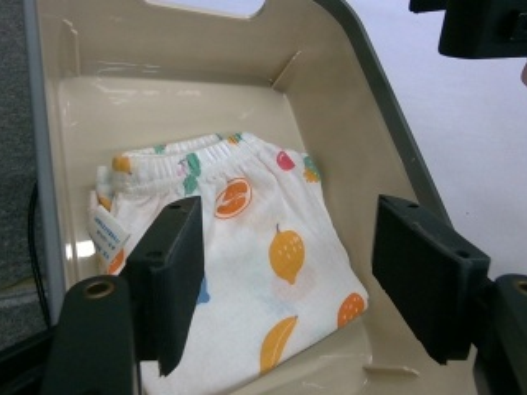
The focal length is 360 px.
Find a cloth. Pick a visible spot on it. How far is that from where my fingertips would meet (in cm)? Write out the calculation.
Where the fingertips would meet: pixel (290, 221), depth ≈ 11.4 cm
Cloth: pixel (282, 292), depth ≈ 22.5 cm
Forward = object depth - fingertip depth = 22.5 - 11.4 = 11.1 cm
Right of the fingertips ≈ 0.4 cm
Down from the fingertips ≈ 5.2 cm
Total distance = sqrt(forward^2 + right^2 + down^2) = sqrt(11.1^2 + 0.4^2 + 5.2^2) = 12.3 cm
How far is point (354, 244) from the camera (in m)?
0.25
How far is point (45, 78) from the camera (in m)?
0.14
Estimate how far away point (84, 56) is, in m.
0.23
